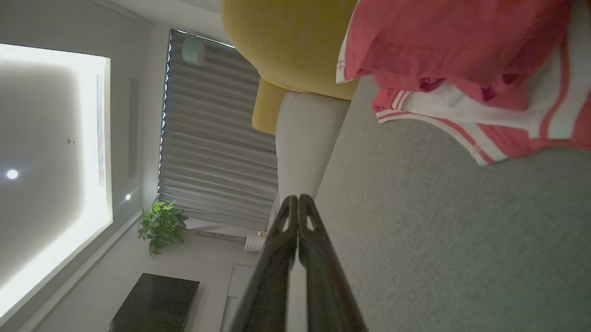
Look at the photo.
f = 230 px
viewer distance to the garment at (461, 69) (m) ... 0.11
the spot at pixel (372, 315) z-depth (m) ... 0.21
distance from camera to the spot at pixel (155, 135) (m) ... 3.73
foreground pick, the spot at pixel (177, 253) vs the spot at pixel (538, 56) ... spot at pixel (538, 56)
depth reading for the spot at pixel (253, 245) (m) ... 3.74
